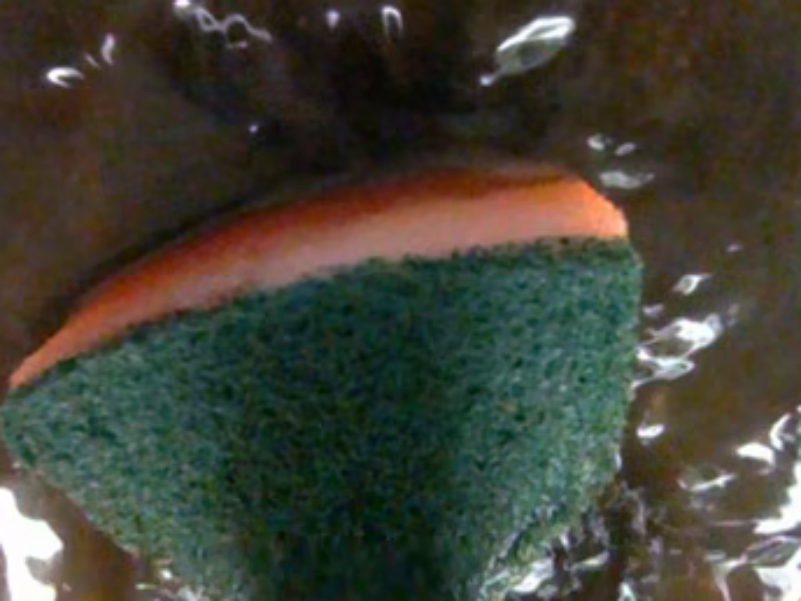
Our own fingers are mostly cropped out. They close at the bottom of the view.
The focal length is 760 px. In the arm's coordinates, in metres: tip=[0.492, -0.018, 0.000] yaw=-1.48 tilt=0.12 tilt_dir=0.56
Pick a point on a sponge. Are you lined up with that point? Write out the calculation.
Sponge: pixel (352, 439)
Spot straight below the gripper: (393, 556)
Offset right in the picture ≈ -0.002 m
Offset up in the picture ≈ 0.028 m
Picture right, in the arm's axes = (cos(yaw), sin(yaw)) = (cos(-1.48), sin(-1.48)) = (0.091, -0.996)
Picture up, in the arm's axes = (-sin(yaw), cos(yaw)) = (0.996, 0.091)
Move = offset right × picture right + offset up × picture up = -0.002 × (0.091, -0.996) + 0.028 × (0.996, 0.091) = (0.028, 0.005) m
Target = tip + move = (0.492, -0.018) + (0.028, 0.005) = (0.520, -0.013) m
Length of the move = √(0.028² + 0.005²) = 0.028 m
Lined up (within 0.02 m)? 0.028 ≥ 0.02, so no
